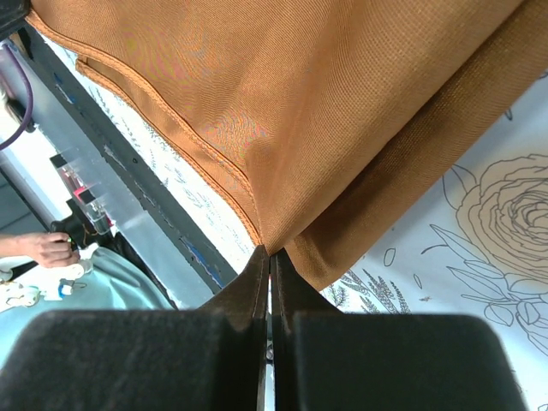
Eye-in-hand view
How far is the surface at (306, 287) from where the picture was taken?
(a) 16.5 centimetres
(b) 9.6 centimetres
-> (b)
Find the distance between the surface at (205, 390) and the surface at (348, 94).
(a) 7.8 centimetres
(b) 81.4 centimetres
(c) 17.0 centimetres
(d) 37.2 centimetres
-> (a)
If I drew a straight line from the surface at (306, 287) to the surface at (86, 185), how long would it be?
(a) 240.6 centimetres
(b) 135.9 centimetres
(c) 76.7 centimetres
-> (c)
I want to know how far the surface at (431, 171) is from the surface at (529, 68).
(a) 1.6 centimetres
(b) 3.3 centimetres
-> (b)
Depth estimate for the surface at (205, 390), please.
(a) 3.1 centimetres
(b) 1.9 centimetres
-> (a)
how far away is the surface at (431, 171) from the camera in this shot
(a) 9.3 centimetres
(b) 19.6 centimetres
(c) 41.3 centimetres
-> (a)
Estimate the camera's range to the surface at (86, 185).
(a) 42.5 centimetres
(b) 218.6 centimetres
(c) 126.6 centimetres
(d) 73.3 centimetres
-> (d)
